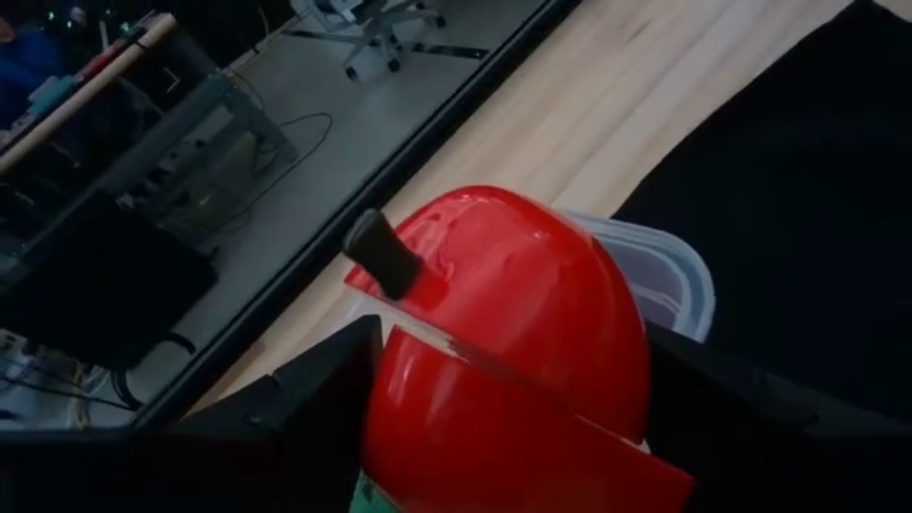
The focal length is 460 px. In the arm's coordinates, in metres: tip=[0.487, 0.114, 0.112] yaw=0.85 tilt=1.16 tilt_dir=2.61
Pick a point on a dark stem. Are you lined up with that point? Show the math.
Dark stem: at (382, 257)
Spot straight below the gripper: (501, 341)
Gap right in the image: about -0.008 m
Gap up in the image: about -0.007 m, ignoring height (the point only appears above the landing spot because of the viewpoint)
Image right, in the arm's axes = (cos(yaw), sin(yaw)) = (cos(0.85), sin(0.85)) = (0.660, 0.751)
Image up, in the arm's axes = (-sin(yaw), cos(yaw)) = (-0.751, 0.660)
Move = gap right * image right + gap up * image up = -0.008 * (0.660, 0.751) + (-0.007) * (-0.751, 0.660) = (0.000, -0.011) m
Goal = tip + move = (0.487, 0.114) + (0.000, -0.011) = (0.487, 0.103) m
Distance to move = sqrt(0.000^2 + (-0.011)^2) = 0.011 m
Lined up (within 0.02 m)? 0.011 < 0.02, so yes
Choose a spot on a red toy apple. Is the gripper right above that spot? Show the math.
Red toy apple: at (499, 328)
Spot straight below the gripper: (501, 341)
Gap right in the image: about 0.009 m
Gap up in the image: about -0.020 m, ignoring height (the point only appears above the landing spot because of the viewpoint)
Image right, in the arm's axes = (cos(yaw), sin(yaw)) = (cos(0.85), sin(0.85)) = (0.660, 0.751)
Image up, in the arm's axes = (-sin(yaw), cos(yaw)) = (-0.751, 0.660)
Move = gap right * image right + gap up * image up = 0.009 * (0.660, 0.751) + (-0.020) * (-0.751, 0.660) = (0.021, -0.006) m
Goal = tip + move = (0.487, 0.114) + (0.021, -0.006) = (0.508, 0.108) m
Distance to move = sqrt(0.021^2 + (-0.006)^2) = 0.022 m
Lined up (within 0.02 m)? 0.022 >= 0.02, so no
